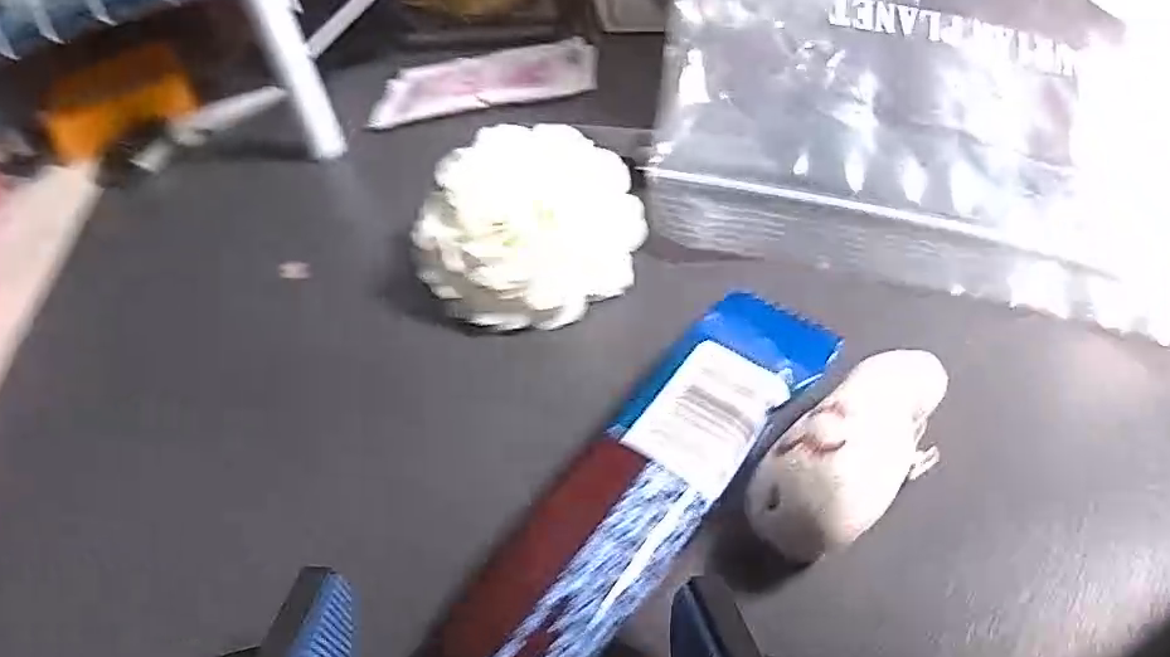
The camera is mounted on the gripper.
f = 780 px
Since the small pale plush toy won't move, the white fabric flower must go to the right in the image to meet it.
Compared with the small pale plush toy, the blue snack pack sits to the left in the photo.
In this shot, the vertical image direction of the white fabric flower with respect to the small pale plush toy is up.
For the white fabric flower versus the blue snack pack in the camera frame, the vertical direction is up.
